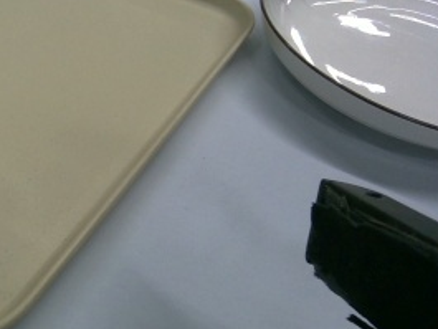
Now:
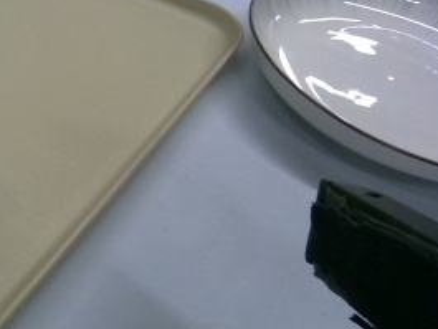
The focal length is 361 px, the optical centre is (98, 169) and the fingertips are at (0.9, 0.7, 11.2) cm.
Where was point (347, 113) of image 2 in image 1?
[363, 93]
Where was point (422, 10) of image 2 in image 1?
out of view
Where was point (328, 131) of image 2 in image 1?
[345, 108]
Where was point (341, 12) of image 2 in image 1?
out of view
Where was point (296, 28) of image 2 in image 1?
[308, 12]
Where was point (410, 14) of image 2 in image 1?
out of view
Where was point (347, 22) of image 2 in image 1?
[359, 4]
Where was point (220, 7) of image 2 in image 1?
out of view
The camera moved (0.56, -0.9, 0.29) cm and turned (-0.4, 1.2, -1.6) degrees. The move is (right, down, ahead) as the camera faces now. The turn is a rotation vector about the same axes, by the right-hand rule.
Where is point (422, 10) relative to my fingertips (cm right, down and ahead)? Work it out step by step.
Same point in image 1: out of view, so can't triangulate
Depth by eye ~ 24.0 cm
Right of the camera ~ 21.7 cm
Down from the camera ~ -10.7 cm
From the fingertips = (right, down, depth) - fingertips = (21.7, -10.7, 24.0) - (0.9, 0.7, 11.2) = (20.8, -11.4, 12.8) cm
Is that point where the fingertips would close? no
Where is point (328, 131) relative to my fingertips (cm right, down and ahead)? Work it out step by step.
Same point in image 1: (345, 108)
Lens distortion: small
With the camera's turn undone = (345, 108) rotated by (0.4, -1.2, 1.6) degrees = (336, 113)
Parallax in y = 113 - 131 = -18 px
Pixels from centre = 113 - 169 = -56 px
Depth = (focal length * move down - pixels from centre * move ahead) / parallax = (361 * (-0.9) - (-56) * 0.29) / (-18) = (-324.9 - (-16.24)) / (-18) = -308.66 / (-18) = 17.1 cm
Right of the camera ~ 11.0 cm
Down from the camera ~ -1.9 cm
From the fingertips = (right, down, depth) - fingertips = (11.0, -1.9, 17.1) - (0.9, 0.7, 11.2) = (10.1, -2.6, 5.9) cm
Is that point where the fingertips would close? no
